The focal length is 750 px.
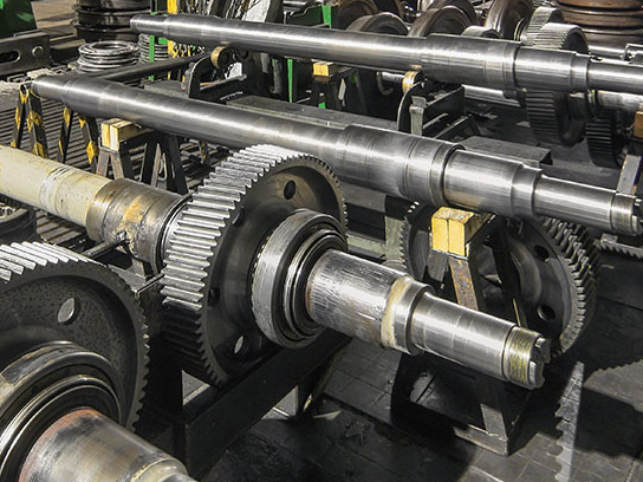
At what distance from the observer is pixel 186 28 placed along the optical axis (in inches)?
161

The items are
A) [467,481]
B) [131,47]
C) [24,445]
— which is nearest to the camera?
[24,445]

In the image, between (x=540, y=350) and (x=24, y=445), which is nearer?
(x=24, y=445)

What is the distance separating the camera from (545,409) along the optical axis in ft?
10.2

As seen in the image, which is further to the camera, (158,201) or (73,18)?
(73,18)

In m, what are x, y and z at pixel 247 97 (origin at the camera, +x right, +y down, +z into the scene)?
(-0.42, -0.81, 4.26)

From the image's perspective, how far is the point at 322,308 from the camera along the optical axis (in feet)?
6.14

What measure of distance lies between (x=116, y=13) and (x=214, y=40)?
4704 millimetres

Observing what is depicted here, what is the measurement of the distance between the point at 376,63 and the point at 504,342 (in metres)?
2.22

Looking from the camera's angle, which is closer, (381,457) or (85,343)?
(85,343)

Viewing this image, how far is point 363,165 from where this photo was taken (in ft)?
8.80

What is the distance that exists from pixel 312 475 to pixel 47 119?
13.9 feet

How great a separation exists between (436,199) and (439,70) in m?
1.08

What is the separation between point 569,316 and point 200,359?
2.00 m

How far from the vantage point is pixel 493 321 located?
5.52 feet

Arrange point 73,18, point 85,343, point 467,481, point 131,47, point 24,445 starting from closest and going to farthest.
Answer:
point 24,445 < point 85,343 < point 467,481 < point 131,47 < point 73,18

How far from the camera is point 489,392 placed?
2.81 meters

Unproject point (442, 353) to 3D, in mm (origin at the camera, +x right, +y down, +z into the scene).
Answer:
(266, 253, 1709)

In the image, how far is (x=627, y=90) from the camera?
3203 mm

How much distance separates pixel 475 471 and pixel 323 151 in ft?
4.15

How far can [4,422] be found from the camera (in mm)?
1189

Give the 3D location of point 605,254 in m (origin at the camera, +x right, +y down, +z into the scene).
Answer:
(1.60, 0.08, 4.52)

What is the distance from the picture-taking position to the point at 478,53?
3366mm
